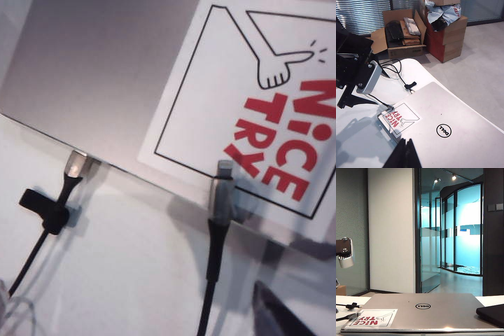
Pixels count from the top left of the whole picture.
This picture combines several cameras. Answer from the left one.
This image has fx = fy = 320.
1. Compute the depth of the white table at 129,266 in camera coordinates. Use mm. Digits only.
180
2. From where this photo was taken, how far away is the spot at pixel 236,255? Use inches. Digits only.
6.0
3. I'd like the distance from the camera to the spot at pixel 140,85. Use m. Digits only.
0.169
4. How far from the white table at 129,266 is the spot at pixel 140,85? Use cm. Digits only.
10.1
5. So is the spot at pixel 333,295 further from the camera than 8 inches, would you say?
No.
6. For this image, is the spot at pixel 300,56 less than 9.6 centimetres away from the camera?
No.
